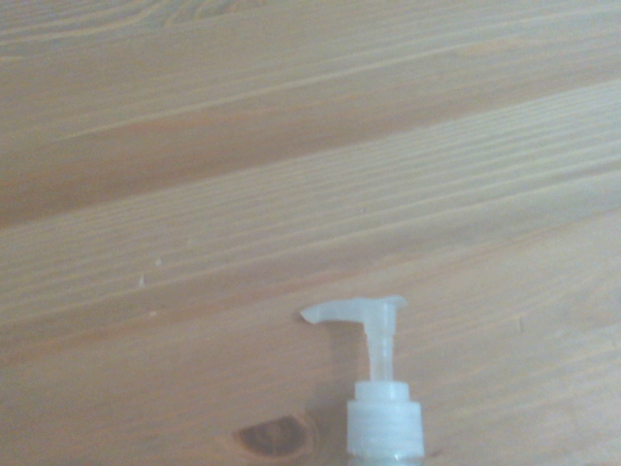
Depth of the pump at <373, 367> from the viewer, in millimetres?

Close to 239 millimetres.

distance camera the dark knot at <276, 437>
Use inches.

9.1 inches, roughly.

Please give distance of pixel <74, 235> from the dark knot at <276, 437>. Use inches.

Around 4.8 inches, point to point.

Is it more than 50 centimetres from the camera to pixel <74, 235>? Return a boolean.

False

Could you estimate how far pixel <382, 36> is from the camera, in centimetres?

Pixel <382, 36> sits about 29.2 centimetres away.

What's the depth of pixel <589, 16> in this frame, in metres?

Close to 0.296 metres.

